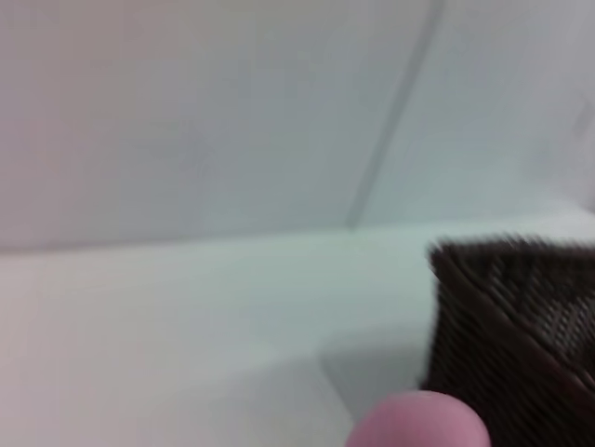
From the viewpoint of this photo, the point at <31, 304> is 37.3 centimeters away.
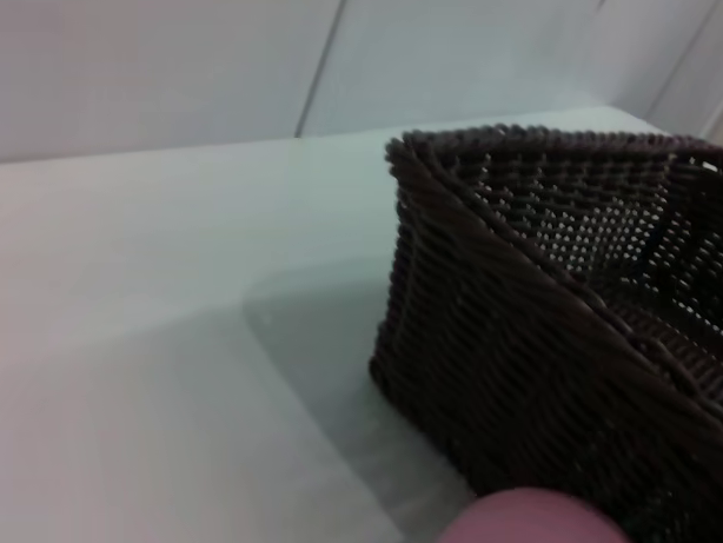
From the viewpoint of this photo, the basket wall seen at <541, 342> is 27.0 centimeters away.
